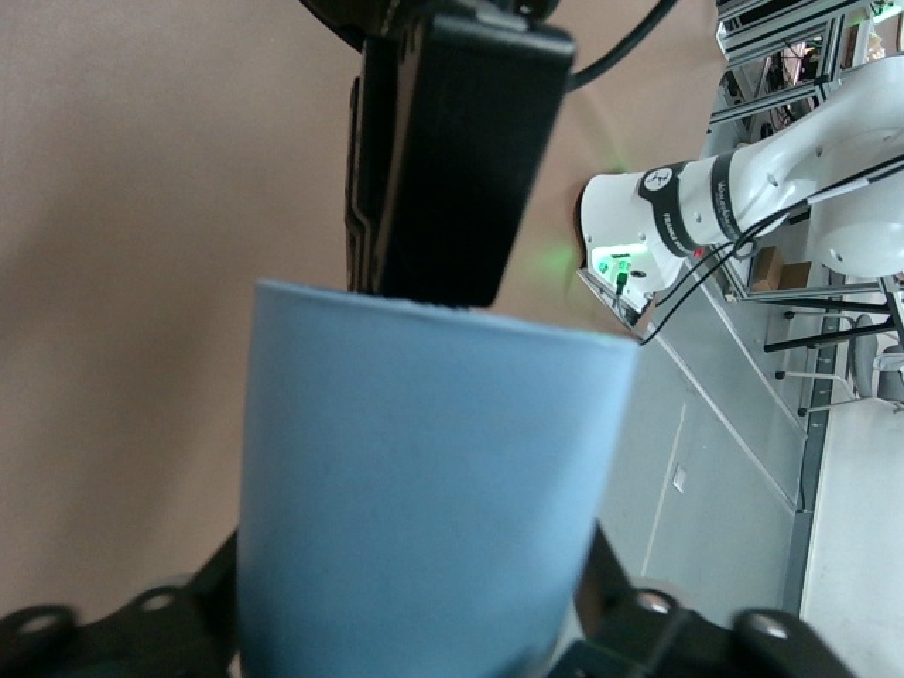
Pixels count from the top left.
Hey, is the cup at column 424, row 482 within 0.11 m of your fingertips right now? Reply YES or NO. YES.
